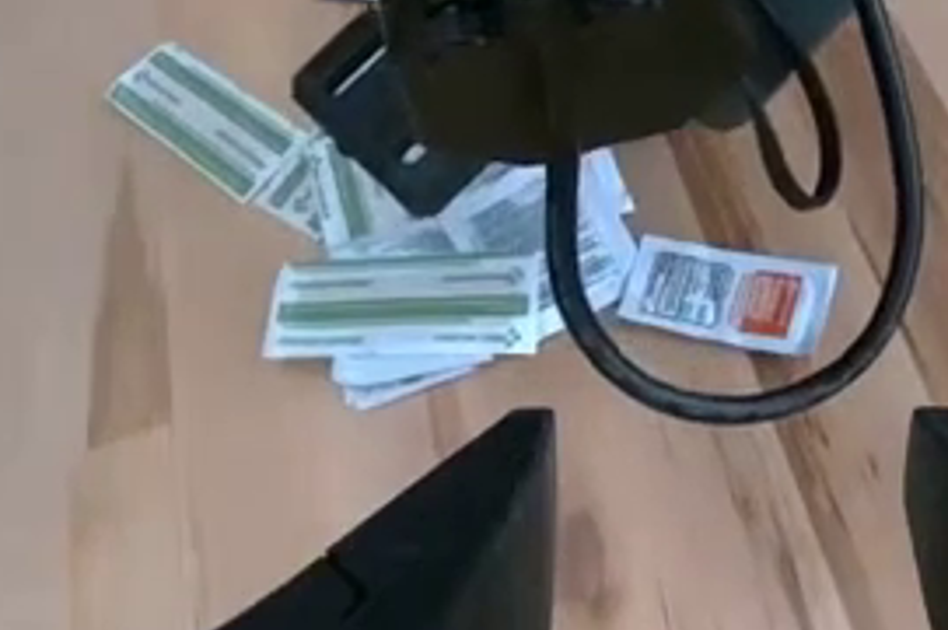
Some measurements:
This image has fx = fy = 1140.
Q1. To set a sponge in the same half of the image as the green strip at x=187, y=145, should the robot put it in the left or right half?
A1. Left.

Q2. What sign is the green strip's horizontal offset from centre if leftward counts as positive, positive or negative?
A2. Positive.

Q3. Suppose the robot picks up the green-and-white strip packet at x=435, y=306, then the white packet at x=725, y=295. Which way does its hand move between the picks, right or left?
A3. Right.

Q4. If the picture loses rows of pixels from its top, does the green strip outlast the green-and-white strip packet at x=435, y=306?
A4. No.

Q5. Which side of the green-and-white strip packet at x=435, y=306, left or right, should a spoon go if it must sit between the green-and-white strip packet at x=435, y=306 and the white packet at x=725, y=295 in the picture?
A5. Right.

